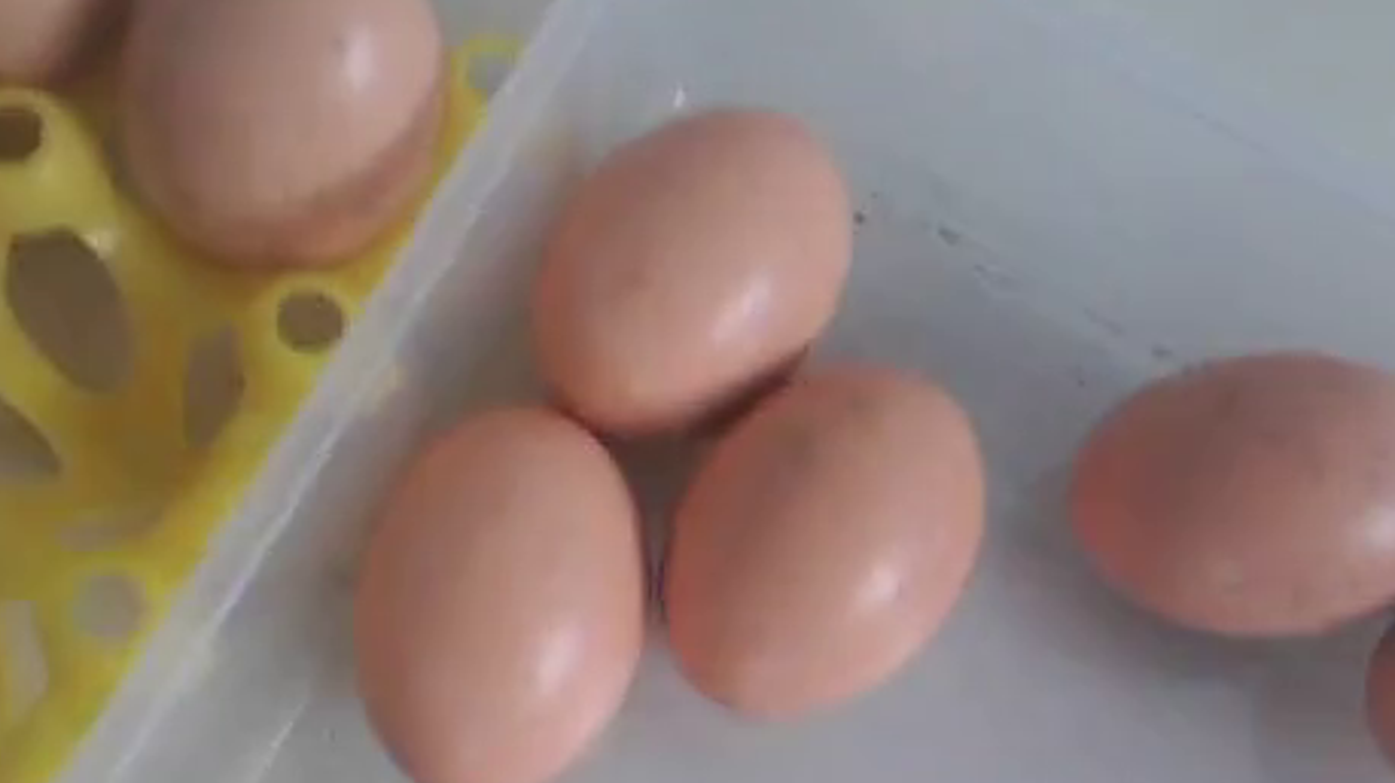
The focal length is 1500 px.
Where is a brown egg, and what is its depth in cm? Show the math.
Location: (695, 266)
Endpoints: (537, 344), (848, 189)
Size in pixels = √((848 - 537)² + (344 - 189)²) = 347 px
Physical size ≈ 5.4 cm
Depth = focal length · physical size / size in pixels = 1500 · 5.4 / 347 = 23.3 cm
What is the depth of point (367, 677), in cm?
20.7
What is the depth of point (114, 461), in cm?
22.3
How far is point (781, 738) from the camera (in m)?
0.25
